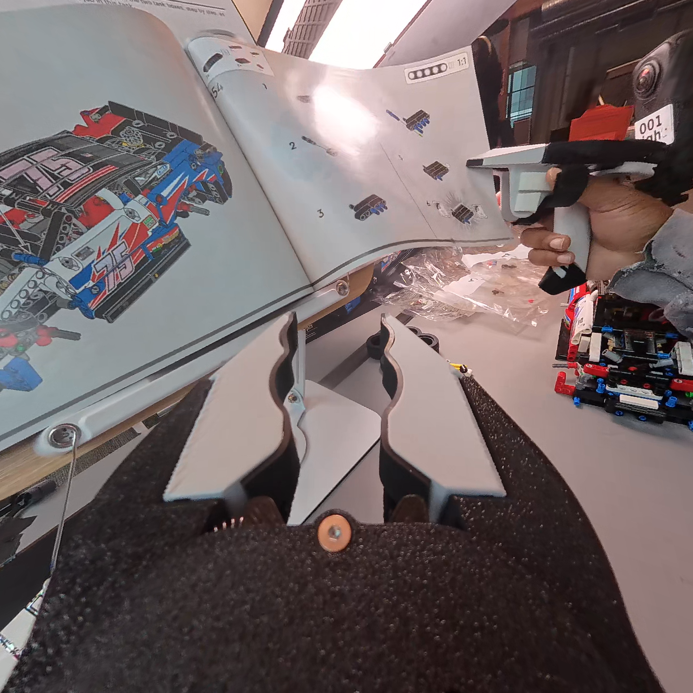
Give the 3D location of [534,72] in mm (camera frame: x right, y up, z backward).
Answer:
(2888, 4219, -4469)

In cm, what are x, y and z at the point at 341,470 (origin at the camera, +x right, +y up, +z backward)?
(-0.4, -11.9, -28.0)

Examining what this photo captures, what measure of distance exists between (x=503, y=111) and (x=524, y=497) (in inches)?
239.81

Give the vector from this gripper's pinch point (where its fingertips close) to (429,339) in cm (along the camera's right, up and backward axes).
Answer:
(12.1, -0.4, -27.1)

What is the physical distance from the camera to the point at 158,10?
0.205m

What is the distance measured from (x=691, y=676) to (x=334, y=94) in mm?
434

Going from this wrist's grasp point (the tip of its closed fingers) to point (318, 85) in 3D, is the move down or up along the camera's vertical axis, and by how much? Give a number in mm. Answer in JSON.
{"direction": "up", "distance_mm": 205}

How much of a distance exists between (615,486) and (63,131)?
1.406ft

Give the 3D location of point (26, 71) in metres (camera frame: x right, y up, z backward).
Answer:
(-0.164, 0.141, -0.149)

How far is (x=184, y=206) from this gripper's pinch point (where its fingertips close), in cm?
12.2

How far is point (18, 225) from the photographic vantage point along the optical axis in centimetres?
14.2

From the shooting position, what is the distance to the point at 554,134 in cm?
419.9

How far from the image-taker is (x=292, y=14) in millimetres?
326

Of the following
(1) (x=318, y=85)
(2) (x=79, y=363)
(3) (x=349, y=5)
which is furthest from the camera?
(3) (x=349, y=5)

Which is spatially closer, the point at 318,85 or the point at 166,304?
the point at 166,304

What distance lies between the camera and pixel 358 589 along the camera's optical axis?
45mm

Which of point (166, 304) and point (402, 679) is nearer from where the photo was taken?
point (402, 679)

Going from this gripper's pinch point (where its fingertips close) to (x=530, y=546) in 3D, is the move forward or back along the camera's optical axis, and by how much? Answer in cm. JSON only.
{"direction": "back", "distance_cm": 9.9}

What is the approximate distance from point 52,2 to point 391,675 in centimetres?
33.0

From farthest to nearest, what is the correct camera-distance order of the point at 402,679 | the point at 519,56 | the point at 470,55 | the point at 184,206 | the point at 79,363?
the point at 519,56
the point at 470,55
the point at 184,206
the point at 79,363
the point at 402,679

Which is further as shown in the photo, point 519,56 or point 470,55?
point 519,56

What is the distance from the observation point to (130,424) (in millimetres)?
165

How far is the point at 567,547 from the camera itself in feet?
0.176

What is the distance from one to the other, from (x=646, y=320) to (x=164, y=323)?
0.450m

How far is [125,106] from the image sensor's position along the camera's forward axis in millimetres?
167

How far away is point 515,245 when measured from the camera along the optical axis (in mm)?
574

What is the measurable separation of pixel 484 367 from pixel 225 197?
13.30 inches
